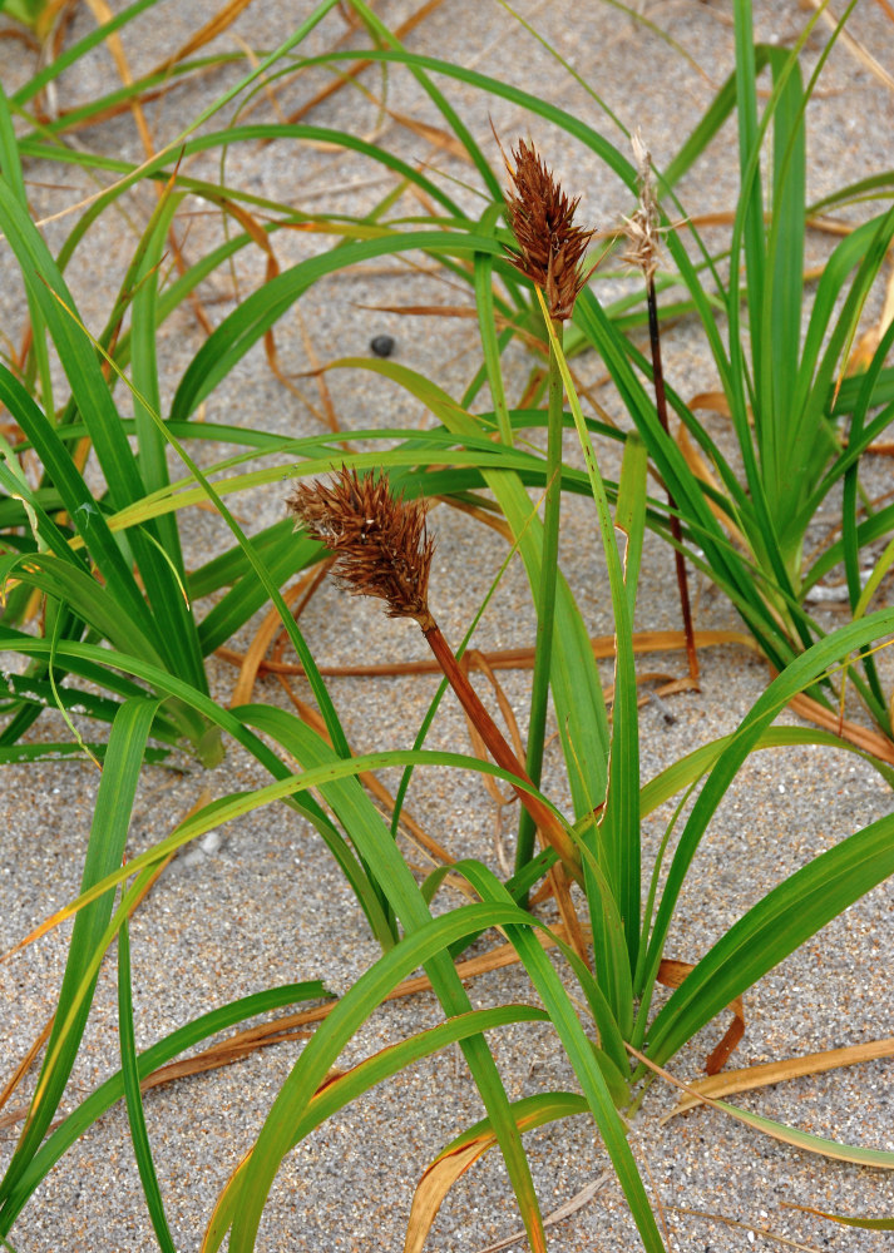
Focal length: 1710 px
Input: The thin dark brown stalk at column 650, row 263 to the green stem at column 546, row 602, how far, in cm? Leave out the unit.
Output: 12
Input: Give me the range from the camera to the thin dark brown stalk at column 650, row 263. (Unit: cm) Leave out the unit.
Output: 49
